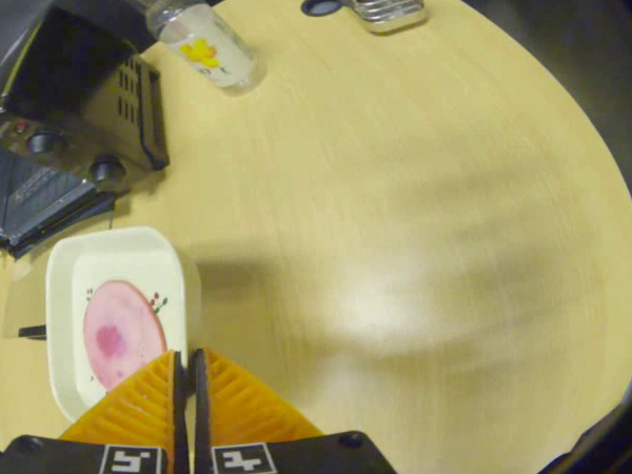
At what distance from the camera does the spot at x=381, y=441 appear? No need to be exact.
I'd estimate 20 cm.
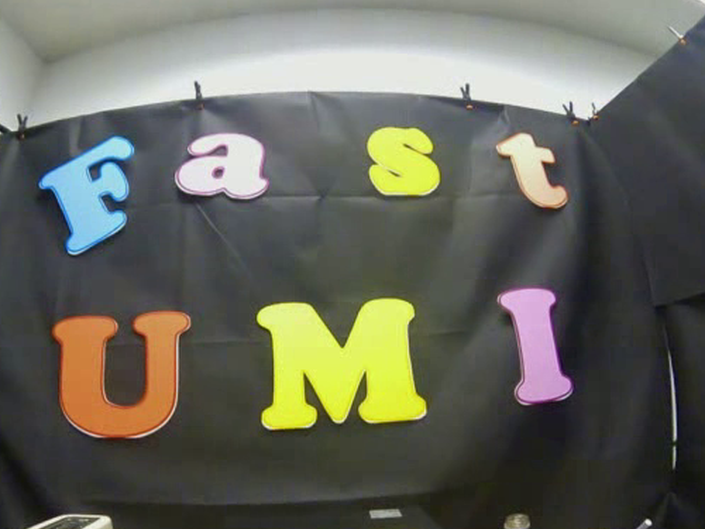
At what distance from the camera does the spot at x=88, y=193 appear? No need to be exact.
I'd estimate 97 cm.
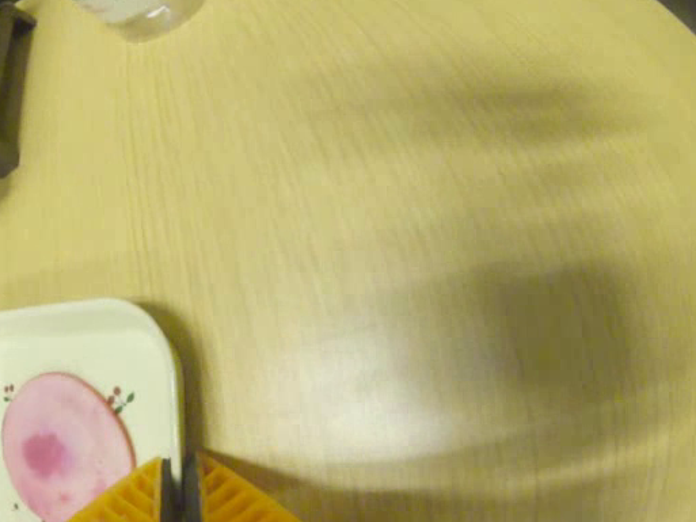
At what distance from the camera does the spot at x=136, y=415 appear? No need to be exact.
I'd estimate 14 cm.
